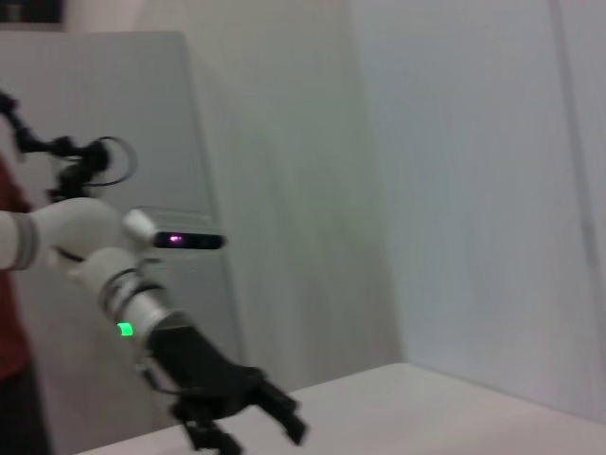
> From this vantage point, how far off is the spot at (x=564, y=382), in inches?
25.9 in.
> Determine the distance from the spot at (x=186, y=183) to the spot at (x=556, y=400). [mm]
1785 mm.
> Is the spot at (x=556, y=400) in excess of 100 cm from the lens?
No.
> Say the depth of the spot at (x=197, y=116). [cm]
228.2 cm.
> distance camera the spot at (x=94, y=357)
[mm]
1948 mm.
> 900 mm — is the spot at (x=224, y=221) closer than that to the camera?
No.
